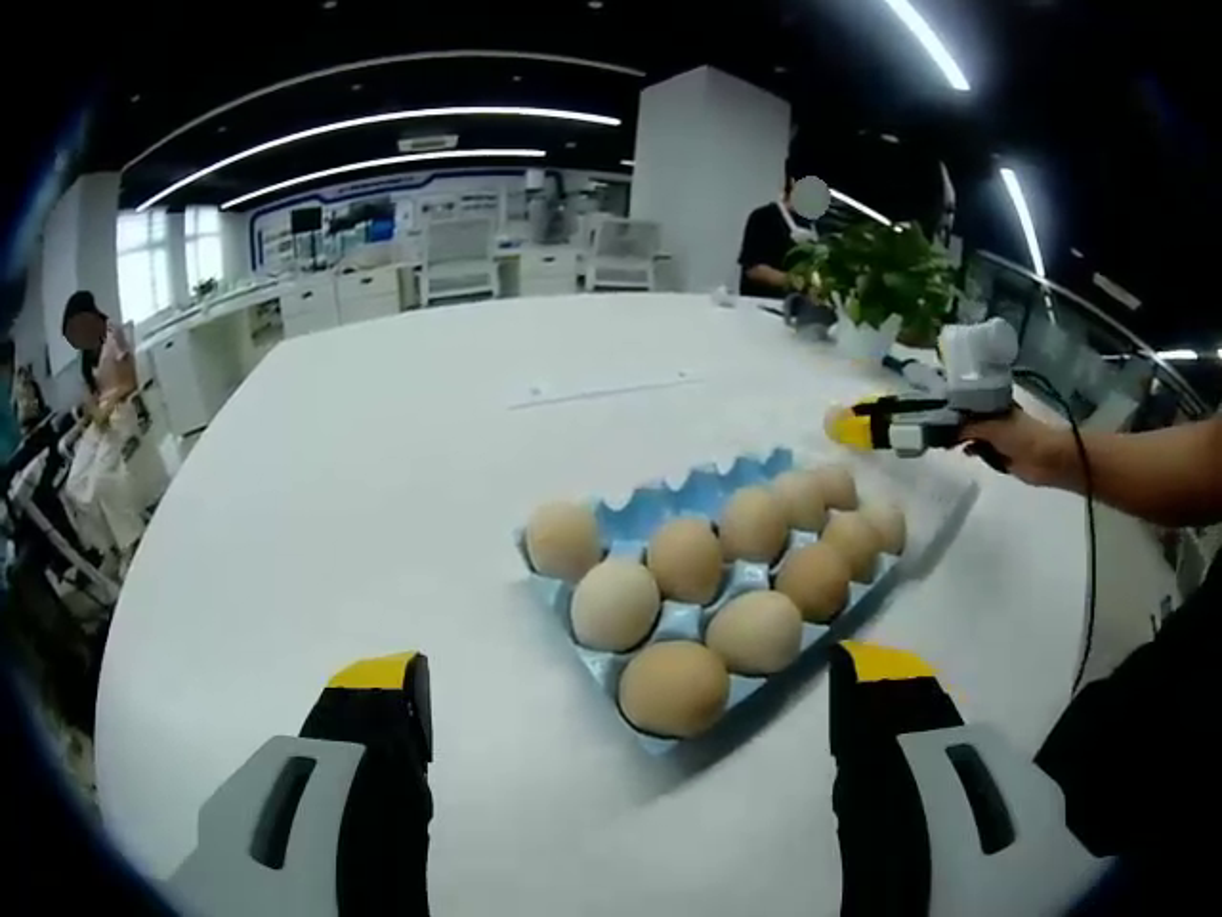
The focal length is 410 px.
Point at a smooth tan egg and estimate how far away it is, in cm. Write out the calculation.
Pixel: (617, 600)
Edge pixels: (571, 604), (659, 604)
Span in pixels = 659 - 571 = 88 px
Actual span: about 4.0 cm
Distance = focal length * actual span / span in pixels = 410 * 4.0 / 88 = 18.6 cm
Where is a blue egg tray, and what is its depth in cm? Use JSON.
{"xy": [625, 526], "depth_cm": 25.3}
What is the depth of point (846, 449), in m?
0.40
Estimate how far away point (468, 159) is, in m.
4.30
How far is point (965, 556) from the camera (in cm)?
26.3
